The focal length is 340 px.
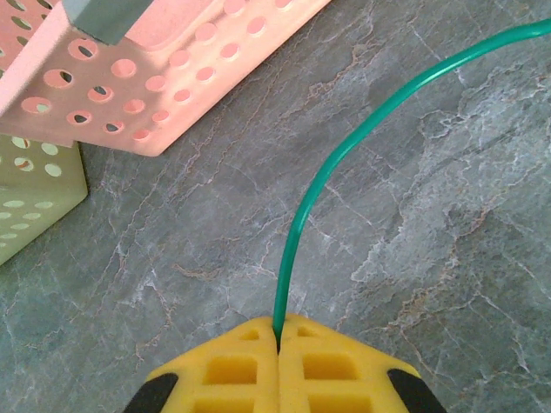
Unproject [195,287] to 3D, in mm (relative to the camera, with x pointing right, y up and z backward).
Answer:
(-40, -40, -169)

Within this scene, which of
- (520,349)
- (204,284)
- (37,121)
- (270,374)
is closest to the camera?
(270,374)

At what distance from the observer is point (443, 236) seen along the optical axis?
0.117m

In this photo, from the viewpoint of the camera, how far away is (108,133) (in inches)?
5.89

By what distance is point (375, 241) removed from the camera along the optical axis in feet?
0.422

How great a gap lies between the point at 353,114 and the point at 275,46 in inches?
1.91

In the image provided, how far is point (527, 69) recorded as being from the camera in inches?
4.31

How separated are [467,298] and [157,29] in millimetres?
204

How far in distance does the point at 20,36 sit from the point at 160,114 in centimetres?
7.8

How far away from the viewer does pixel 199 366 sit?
67 mm

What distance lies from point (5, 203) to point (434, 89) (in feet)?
0.712

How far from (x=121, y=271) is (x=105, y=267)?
1.5cm

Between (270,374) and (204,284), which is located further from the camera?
(204,284)

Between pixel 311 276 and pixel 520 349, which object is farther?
pixel 311 276

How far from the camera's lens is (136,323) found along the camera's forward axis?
7.40 inches

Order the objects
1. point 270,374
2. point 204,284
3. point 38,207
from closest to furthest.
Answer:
point 270,374, point 204,284, point 38,207

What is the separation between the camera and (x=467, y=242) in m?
0.114

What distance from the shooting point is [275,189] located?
0.152m

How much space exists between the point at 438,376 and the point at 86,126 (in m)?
0.163

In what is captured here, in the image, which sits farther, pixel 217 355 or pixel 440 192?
pixel 440 192

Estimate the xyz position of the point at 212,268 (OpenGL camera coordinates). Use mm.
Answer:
(-30, -30, -165)

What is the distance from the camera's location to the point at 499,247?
0.358ft

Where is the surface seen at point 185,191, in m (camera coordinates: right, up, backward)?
(-0.047, 0.008, -0.178)
